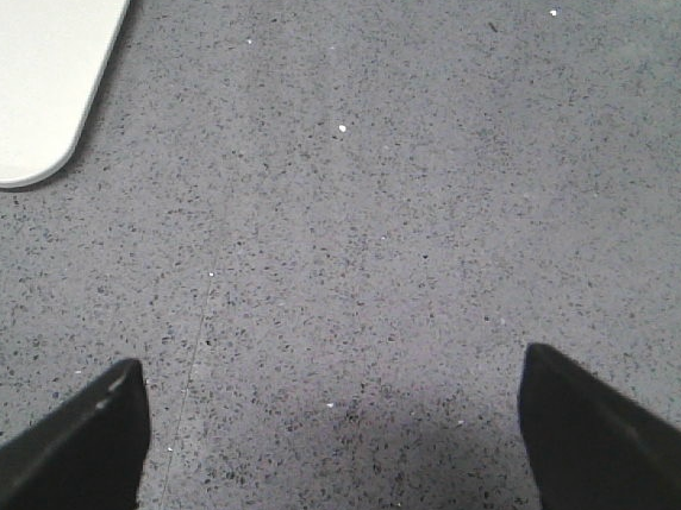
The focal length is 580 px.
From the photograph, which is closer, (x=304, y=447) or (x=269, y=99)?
(x=304, y=447)

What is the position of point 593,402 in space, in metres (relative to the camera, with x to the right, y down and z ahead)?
(0.038, 0.022, 0.091)

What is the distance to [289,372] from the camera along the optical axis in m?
0.301

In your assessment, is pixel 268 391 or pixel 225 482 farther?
pixel 268 391

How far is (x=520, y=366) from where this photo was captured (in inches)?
12.35

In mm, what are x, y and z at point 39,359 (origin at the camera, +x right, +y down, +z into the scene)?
(-149, 52, 293)

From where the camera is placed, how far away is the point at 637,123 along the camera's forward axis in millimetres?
401

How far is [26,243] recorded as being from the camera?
1.052 ft

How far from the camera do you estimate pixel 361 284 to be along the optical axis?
0.327 meters

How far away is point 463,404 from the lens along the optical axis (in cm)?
30.2

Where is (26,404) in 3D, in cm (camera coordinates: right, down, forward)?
(-15.0, 7.2, 28.3)

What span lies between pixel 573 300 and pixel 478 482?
0.380 ft

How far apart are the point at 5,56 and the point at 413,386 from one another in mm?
332

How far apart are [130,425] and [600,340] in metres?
0.285

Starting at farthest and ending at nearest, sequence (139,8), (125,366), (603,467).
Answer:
(139,8), (125,366), (603,467)

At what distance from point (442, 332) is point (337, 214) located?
0.299 feet

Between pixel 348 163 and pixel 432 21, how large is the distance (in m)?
0.147

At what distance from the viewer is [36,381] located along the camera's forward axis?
0.288m

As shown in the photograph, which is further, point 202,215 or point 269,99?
point 269,99

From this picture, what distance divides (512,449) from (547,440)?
0.205 m

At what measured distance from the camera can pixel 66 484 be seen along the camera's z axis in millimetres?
81

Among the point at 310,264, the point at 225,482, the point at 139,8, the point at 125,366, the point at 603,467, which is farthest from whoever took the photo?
the point at 139,8

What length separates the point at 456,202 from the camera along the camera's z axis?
1.174 ft
